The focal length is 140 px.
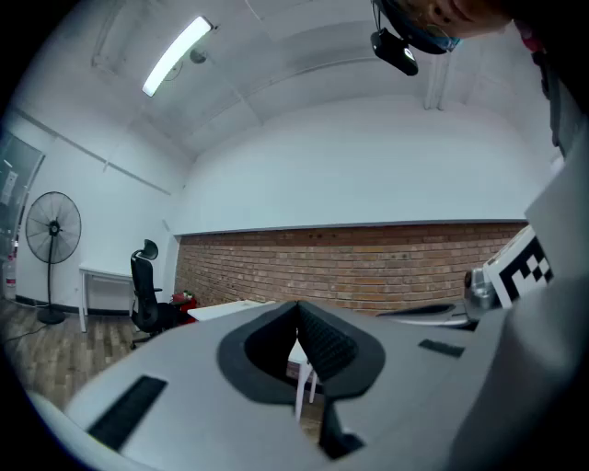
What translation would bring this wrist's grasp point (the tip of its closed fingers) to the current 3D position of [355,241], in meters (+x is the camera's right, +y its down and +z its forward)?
(0.451, -0.001, 0.889)

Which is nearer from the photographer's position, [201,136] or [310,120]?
[310,120]

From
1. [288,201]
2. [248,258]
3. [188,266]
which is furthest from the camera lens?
[188,266]

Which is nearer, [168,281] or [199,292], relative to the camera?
[199,292]

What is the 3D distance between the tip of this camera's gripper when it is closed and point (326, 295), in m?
0.982

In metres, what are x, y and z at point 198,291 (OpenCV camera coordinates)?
(-1.246, 0.732, 1.503)

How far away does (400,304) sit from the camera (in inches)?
30.02

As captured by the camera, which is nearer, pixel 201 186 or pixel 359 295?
pixel 359 295

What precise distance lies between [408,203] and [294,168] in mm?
972

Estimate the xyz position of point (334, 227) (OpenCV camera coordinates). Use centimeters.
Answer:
(31.7, -5.5, 108.8)

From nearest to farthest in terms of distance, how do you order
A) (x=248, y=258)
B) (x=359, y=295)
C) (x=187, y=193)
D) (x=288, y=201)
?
(x=359, y=295)
(x=288, y=201)
(x=248, y=258)
(x=187, y=193)

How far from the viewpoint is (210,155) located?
2.023m

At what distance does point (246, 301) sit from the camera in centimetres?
112.7

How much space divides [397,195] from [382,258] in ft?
1.510

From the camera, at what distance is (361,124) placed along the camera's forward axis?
1.075 m

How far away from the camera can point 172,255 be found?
1.841 m

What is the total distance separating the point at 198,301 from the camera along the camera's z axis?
146.6cm

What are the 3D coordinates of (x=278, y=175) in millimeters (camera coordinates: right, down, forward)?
(-160, -571, 1265)

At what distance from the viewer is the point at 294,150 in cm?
127.8

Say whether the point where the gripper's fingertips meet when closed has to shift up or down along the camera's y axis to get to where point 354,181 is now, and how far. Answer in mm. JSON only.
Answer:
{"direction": "up", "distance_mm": 457}

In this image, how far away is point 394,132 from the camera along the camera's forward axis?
3.074 feet

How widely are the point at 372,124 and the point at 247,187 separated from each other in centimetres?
142.8

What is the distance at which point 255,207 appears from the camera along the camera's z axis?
4.160 ft

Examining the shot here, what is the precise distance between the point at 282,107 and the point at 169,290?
10.598ft

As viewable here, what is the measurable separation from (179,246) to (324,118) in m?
2.841

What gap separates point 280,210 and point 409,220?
3.178 feet

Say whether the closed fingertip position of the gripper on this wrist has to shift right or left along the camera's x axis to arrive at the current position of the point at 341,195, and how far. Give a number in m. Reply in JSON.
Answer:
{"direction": "right", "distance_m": 0.341}
